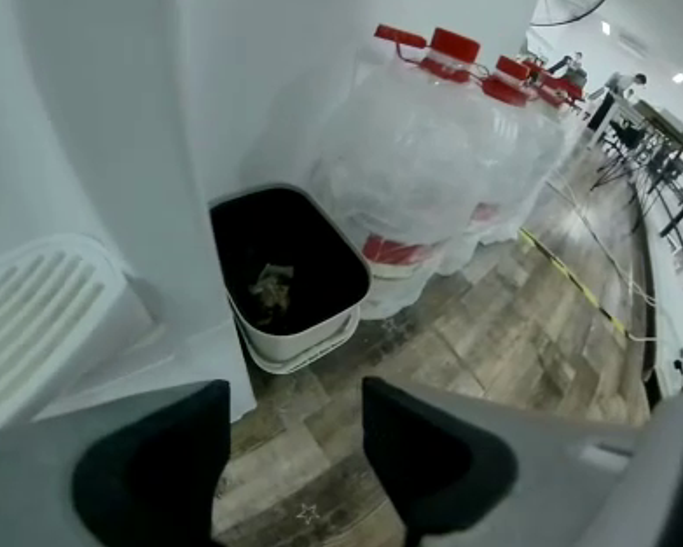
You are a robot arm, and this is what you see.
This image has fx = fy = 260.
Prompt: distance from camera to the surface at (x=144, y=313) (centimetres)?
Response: Roughly 7.5 centimeters.

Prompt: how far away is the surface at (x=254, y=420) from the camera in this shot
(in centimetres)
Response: Roughly 42.0 centimeters.

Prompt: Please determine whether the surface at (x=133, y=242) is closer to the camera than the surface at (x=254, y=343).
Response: Yes.

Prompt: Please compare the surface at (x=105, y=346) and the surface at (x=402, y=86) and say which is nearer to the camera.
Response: The surface at (x=105, y=346) is nearer the lens.

